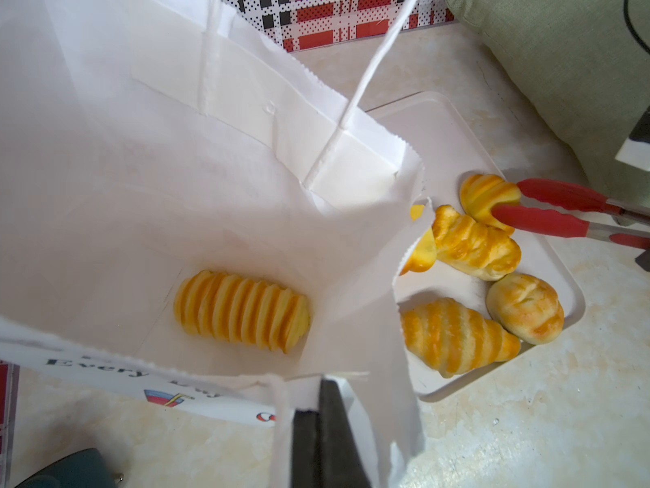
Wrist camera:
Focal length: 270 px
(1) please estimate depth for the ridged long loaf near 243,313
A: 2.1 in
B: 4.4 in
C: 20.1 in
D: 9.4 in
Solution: D: 9.4 in
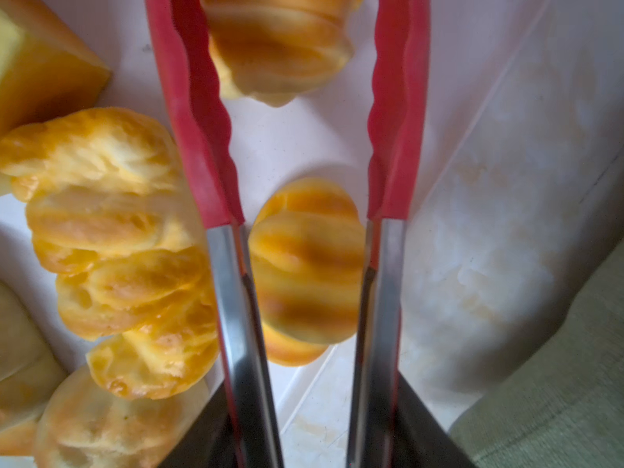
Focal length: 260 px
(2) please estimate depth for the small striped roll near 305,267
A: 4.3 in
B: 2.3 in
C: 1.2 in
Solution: A: 4.3 in
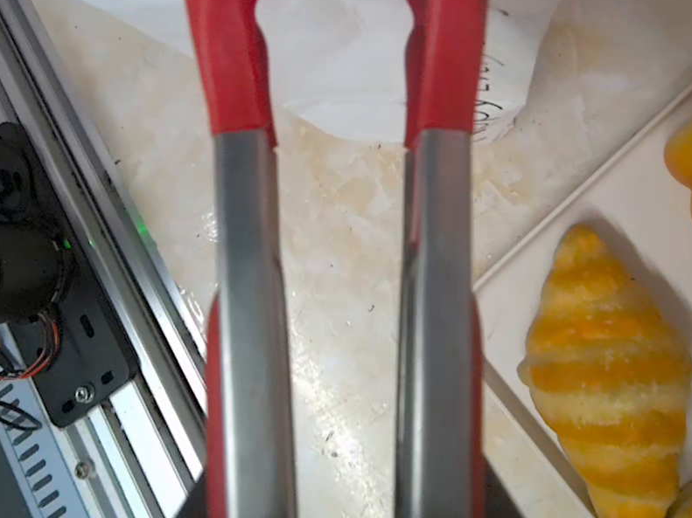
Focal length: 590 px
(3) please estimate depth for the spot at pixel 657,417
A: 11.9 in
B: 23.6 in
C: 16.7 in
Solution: A: 11.9 in
